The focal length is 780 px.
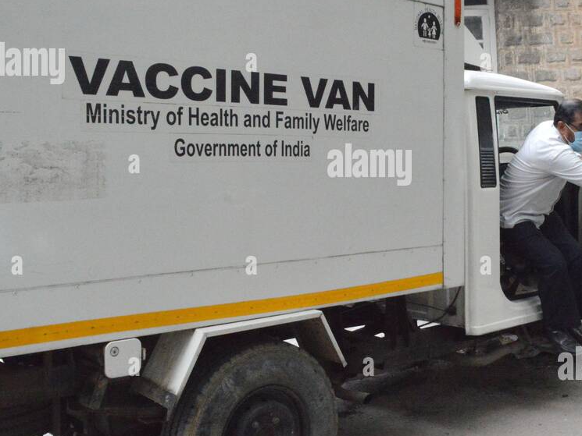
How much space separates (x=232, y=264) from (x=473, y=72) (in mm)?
2102

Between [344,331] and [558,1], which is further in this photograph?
[558,1]

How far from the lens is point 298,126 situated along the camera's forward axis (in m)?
3.67

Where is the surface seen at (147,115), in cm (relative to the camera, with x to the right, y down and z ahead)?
(-59, -42, 325)

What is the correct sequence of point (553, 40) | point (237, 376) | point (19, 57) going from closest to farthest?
1. point (19, 57)
2. point (237, 376)
3. point (553, 40)

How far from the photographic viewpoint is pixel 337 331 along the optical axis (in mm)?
4429

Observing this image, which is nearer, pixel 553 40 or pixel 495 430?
pixel 495 430

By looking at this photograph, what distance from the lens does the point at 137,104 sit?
10.6ft

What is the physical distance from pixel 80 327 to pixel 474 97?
2.63 meters

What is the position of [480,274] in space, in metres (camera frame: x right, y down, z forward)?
(1.13, 0.34, 4.58)

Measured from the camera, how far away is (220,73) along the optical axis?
11.2ft

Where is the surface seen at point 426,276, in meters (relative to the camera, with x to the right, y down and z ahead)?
(0.74, 0.32, 4.17)

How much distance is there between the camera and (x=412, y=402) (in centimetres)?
542

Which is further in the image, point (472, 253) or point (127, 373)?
point (472, 253)

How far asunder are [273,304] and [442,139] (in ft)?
4.58

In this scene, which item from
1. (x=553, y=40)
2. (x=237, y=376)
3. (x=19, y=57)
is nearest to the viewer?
(x=19, y=57)

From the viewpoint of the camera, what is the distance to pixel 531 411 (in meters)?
5.08

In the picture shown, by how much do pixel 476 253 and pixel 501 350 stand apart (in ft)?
2.67

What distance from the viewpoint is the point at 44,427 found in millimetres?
3550

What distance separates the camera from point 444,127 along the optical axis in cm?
424

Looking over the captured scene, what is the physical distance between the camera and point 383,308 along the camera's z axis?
4.64 metres

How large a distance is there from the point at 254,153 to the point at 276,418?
1.25m

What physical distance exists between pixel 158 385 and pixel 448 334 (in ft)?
6.90
